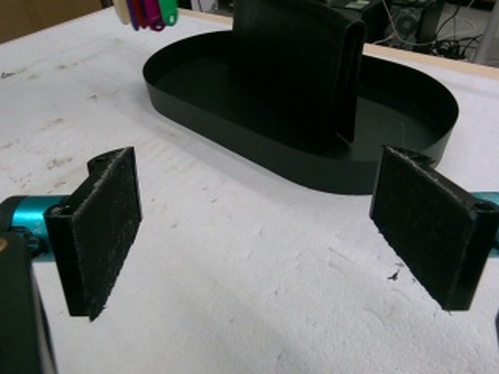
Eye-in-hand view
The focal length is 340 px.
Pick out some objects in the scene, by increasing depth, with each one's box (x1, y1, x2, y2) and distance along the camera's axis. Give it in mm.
1. black leather wallet: [231, 0, 366, 151], 250 mm
2. black oval tray: [143, 31, 458, 195], 376 mm

